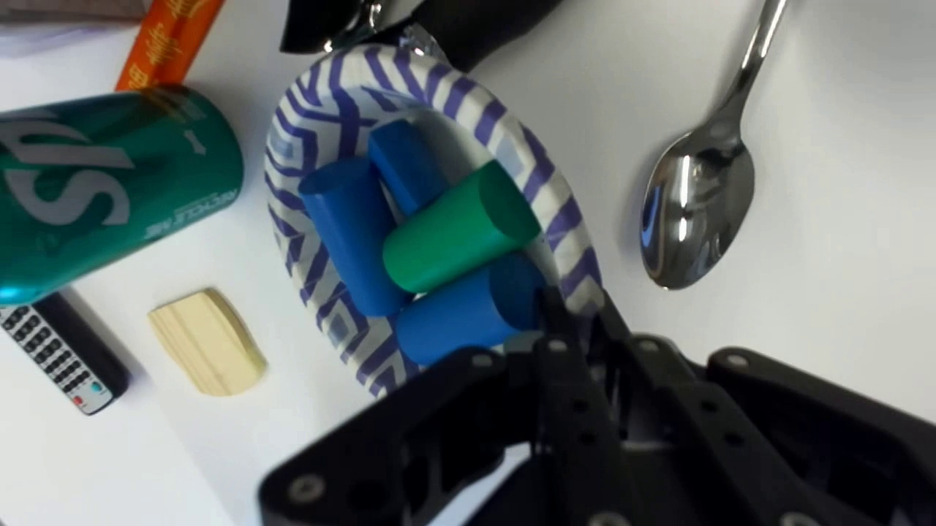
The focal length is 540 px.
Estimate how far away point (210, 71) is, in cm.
25.7
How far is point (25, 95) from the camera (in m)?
0.301
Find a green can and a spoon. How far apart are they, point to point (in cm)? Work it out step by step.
Green can: pixel (110, 183), depth ≈ 20.4 cm
Spoon: pixel (699, 207), depth ≈ 19.5 cm
Difference across the image ≈ 22.0 cm
Depth difference = 20.4 − 19.5 = 0.9 cm
Distance = √(difference across the image² + depth difference²) = √(22.0² + 0.9²) = 22.0 cm
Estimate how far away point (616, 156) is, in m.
0.216
